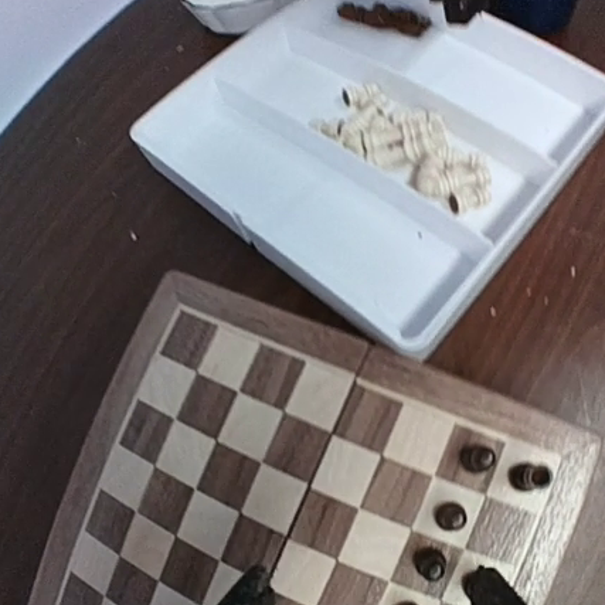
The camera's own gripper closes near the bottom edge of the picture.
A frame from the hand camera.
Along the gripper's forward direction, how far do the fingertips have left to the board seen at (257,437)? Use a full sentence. Along the gripper's pointing direction, the board seen at (257,437) lies ahead of the fingertips by 14.7 cm.
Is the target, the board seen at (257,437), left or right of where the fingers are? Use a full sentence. To grasp the board seen at (257,437), the jaws have to slide left.
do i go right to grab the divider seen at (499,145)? Yes.
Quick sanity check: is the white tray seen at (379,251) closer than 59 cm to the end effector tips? Yes.
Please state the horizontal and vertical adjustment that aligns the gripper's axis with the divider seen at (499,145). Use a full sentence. It's 8.8 cm to the right and 8.8 cm up in the gripper's frame.
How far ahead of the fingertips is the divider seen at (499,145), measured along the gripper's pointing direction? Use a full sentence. The approach depth from the fingertips to the divider seen at (499,145) is about 27.3 cm.
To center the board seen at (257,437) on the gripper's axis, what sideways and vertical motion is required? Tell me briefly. Shift 6.3 cm to the left and 6.4 cm down.
